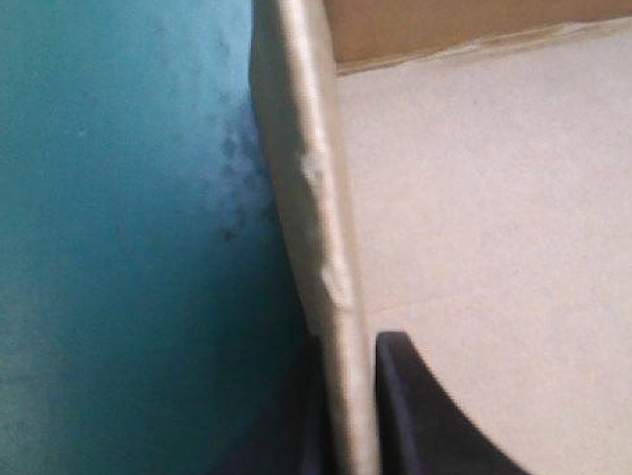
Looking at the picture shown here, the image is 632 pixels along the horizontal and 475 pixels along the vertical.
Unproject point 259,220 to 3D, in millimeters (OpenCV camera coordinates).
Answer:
(-16, -5, 188)

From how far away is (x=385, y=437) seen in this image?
91mm

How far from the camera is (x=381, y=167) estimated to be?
0.19 m

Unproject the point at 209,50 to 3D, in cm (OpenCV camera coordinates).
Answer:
(-3.1, -5.4, 18.8)

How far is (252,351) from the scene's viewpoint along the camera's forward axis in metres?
0.19

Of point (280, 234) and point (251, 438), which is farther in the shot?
point (280, 234)

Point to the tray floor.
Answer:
[565,255]

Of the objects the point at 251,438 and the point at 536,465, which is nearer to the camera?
the point at 251,438

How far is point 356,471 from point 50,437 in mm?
125

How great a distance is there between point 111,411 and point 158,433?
14 millimetres

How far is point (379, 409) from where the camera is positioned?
0.10 meters

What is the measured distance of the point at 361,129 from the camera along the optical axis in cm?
18.8

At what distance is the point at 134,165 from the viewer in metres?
0.19

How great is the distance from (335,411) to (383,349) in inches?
0.77

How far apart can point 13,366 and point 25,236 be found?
3.5 cm

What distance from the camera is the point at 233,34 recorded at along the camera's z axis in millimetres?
188

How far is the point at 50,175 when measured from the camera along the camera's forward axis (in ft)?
0.60
